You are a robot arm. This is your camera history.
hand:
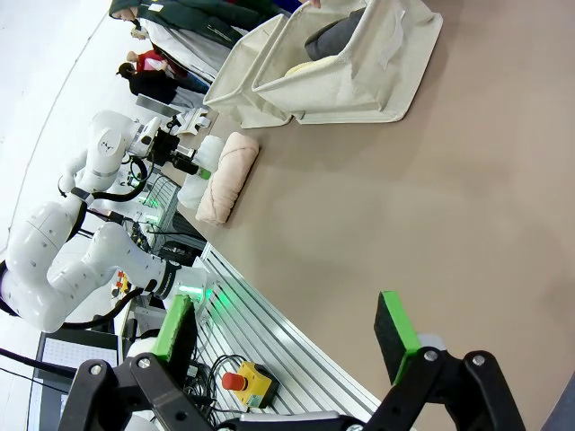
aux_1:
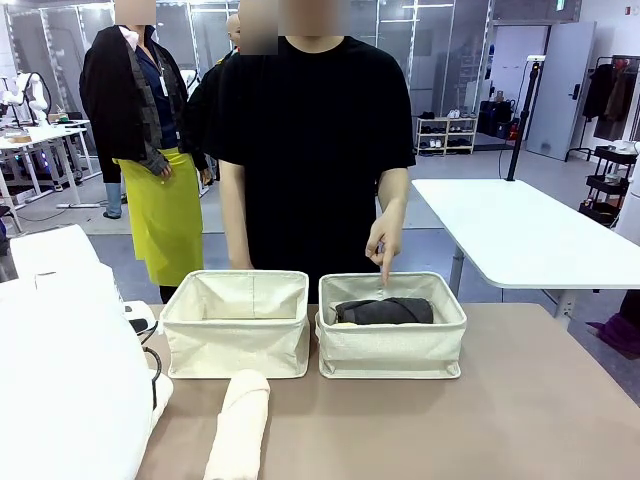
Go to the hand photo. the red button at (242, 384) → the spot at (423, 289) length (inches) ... 18.4
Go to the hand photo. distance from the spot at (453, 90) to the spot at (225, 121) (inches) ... 35.8
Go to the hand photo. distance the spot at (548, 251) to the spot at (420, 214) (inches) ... 6.0
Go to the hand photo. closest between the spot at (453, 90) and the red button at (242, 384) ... spot at (453, 90)
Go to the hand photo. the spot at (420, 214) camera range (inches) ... 13.3
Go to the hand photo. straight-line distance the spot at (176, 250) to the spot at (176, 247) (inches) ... 1.0
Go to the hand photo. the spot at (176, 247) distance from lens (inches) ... 84.7
